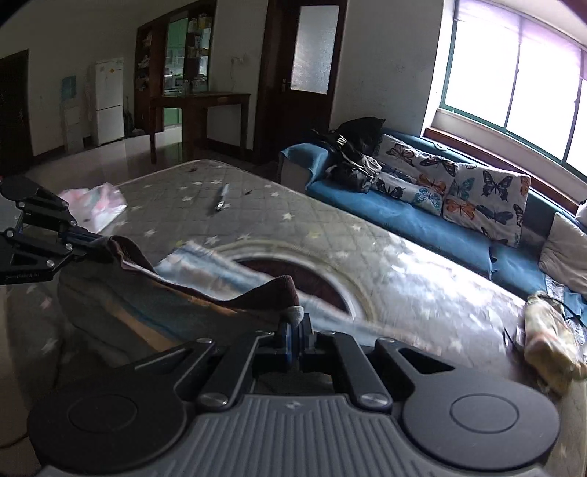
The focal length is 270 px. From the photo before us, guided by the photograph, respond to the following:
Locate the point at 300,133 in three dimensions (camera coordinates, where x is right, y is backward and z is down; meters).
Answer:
(0.070, -2.496, -1.188)

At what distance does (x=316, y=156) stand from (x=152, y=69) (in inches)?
148.62

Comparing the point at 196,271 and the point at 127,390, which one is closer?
the point at 127,390

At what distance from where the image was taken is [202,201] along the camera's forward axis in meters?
0.598

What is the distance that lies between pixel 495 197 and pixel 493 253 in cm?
42.3

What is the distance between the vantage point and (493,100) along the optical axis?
172.5 cm

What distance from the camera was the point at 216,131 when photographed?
292.2 cm

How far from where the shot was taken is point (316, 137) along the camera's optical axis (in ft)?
5.442

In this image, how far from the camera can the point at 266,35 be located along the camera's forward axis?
2035mm

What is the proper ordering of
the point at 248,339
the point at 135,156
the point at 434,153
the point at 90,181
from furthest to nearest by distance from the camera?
the point at 135,156
the point at 90,181
the point at 434,153
the point at 248,339

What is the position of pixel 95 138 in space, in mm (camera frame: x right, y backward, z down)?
(-3132, -3203, -1830)

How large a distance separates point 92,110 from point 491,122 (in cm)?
518.7

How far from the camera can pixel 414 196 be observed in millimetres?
1544

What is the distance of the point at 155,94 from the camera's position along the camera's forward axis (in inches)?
136.45

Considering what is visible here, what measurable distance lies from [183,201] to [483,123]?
264.6cm

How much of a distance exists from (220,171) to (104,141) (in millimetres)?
4056

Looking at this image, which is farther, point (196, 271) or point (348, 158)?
point (348, 158)

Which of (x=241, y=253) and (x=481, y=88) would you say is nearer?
(x=241, y=253)

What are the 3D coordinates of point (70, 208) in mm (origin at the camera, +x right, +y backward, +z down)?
(-459, -419, -95)

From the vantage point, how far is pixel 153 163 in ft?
8.641

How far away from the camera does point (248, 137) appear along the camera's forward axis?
2.740m

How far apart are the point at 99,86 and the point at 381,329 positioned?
15.220 ft

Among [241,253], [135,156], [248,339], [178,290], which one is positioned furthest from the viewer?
[135,156]
